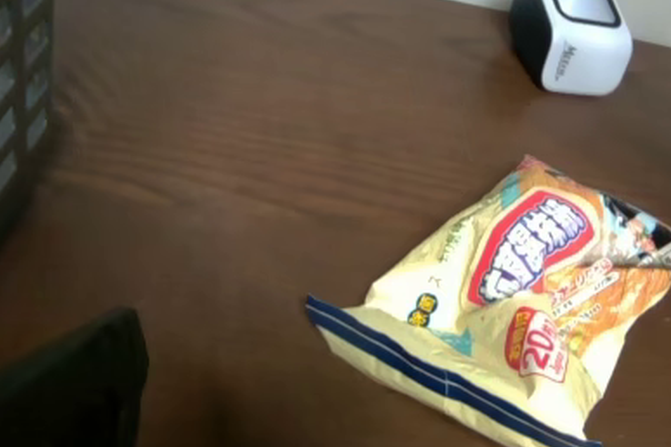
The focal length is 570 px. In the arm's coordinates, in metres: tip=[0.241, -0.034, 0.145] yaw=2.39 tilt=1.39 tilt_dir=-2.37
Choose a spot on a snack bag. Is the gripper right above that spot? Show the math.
Snack bag: at (488, 328)
Spot straight below the gripper: below the picture
Offset right in the picture ≈ 0.071 m
Offset up in the picture ≈ 0.097 m
Picture right, in the arm's axes = (cos(yaw), sin(yaw)) = (cos(2.39), sin(2.39)) = (-0.731, 0.683)
Picture up, in the arm's axes = (-sin(yaw), cos(yaw)) = (-0.683, -0.731)
Move = offset right × picture right + offset up × picture up = 0.071 × (-0.731, 0.683) + 0.097 × (-0.683, -0.731) = (-0.118, -0.022) m
New position = tip + move = (0.241, -0.034) + (-0.118, -0.022) = (0.123, -0.056) m
Length of the move = √((-0.118)² + (-0.022)²) = 0.120 m
Lined up (within 0.02 m)? 0.120 ≥ 0.02, so no
